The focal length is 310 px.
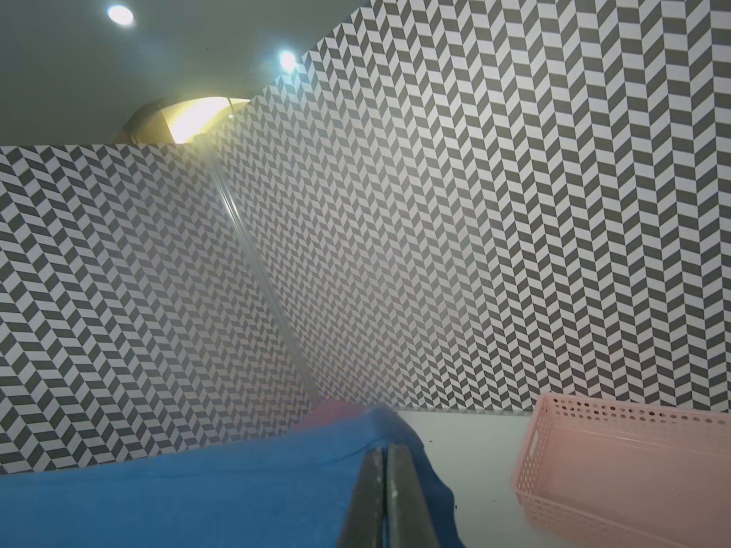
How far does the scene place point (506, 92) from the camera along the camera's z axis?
52.3 centimetres

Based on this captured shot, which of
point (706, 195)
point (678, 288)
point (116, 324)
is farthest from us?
point (116, 324)

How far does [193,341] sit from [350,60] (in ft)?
2.418

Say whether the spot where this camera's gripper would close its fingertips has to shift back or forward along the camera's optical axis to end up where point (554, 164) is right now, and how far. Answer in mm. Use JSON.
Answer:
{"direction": "forward", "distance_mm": 445}

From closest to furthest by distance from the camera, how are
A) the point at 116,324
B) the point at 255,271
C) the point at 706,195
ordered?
the point at 706,195, the point at 116,324, the point at 255,271

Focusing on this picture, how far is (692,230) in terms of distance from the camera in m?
0.502

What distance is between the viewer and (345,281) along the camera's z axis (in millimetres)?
826

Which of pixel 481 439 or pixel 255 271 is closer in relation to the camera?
pixel 481 439

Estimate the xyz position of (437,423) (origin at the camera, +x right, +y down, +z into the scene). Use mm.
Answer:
(182, 360, 795)

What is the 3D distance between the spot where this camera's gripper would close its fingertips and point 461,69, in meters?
0.602

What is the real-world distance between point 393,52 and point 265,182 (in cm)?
42.3

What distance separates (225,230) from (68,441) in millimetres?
577

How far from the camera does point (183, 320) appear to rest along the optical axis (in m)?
0.792

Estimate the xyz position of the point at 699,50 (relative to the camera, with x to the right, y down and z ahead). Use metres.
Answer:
(0.431, -0.272, 0.424)

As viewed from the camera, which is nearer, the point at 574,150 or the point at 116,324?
the point at 574,150

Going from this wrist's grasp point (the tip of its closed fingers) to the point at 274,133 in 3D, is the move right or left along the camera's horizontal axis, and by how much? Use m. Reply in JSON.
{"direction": "left", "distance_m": 0.223}

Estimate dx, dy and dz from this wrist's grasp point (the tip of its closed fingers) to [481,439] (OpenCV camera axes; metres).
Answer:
(0.263, 0.303, 0.619)

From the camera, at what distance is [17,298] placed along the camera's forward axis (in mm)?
554

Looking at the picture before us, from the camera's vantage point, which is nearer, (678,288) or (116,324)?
(678,288)

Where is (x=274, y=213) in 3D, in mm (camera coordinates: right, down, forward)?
(-250, -153, 835)

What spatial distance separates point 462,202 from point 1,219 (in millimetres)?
888

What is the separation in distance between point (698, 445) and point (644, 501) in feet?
0.458

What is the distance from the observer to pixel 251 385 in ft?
3.027

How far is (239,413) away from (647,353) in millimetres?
975

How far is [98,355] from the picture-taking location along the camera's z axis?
25.13 inches

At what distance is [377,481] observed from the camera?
0.243 feet

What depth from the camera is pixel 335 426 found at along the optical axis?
13.4 centimetres
